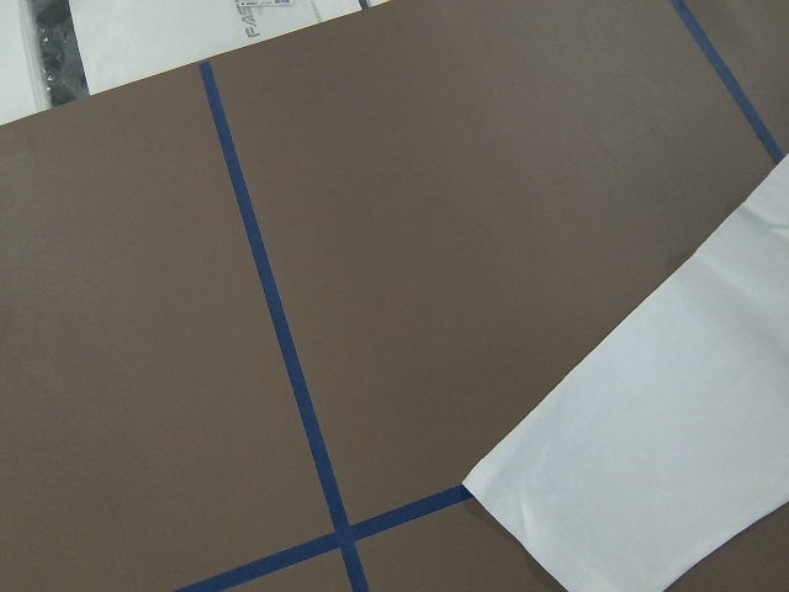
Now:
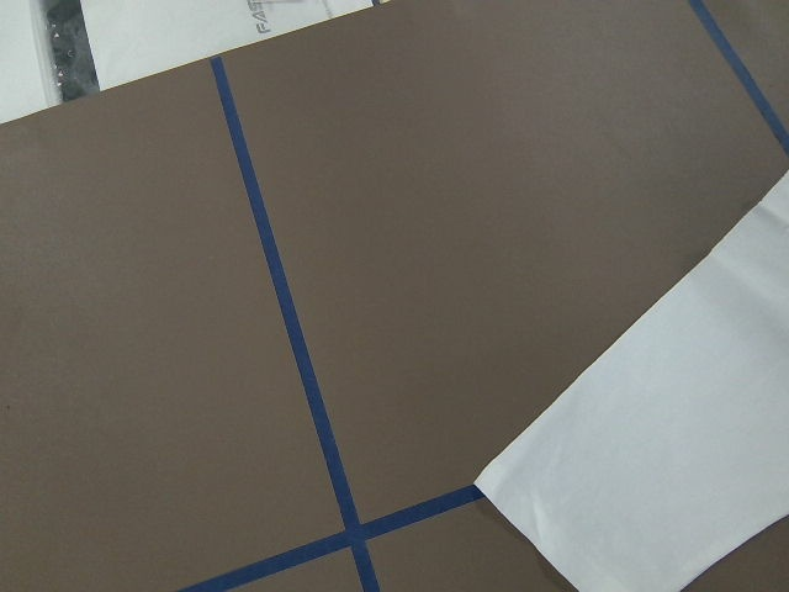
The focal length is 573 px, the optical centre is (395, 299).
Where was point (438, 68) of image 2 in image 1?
[425, 71]
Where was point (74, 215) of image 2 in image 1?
[63, 219]
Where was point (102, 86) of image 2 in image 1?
[92, 90]
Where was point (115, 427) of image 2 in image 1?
[105, 431]
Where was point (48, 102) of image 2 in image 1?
[38, 107]
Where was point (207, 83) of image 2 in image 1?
[196, 87]
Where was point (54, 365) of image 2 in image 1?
[44, 369]
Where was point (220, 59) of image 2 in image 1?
[208, 64]
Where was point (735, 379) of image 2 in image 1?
[719, 378]
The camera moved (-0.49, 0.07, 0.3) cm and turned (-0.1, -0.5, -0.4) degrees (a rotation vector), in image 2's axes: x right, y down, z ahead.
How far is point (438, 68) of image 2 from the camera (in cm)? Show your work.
In image 1: (425, 71)
Lens distortion: small
Corrected for the turn = (425, 71) rotated by (0.1, 0.5, 0.4) degrees = (432, 70)
Parallax in x = 432 - 438 = -6 px, too small to triangulate
Depth by eye ≈ 47.3 cm
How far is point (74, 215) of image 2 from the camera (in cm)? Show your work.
In image 1: (63, 219)
Lens distortion: small
Corrected for the turn = (63, 219) rotated by (0.1, 0.5, 0.4) degrees = (70, 216)
Parallax in x = 70 - 74 = -4 px, too small to triangulate
Depth by eye ≈ 44.7 cm
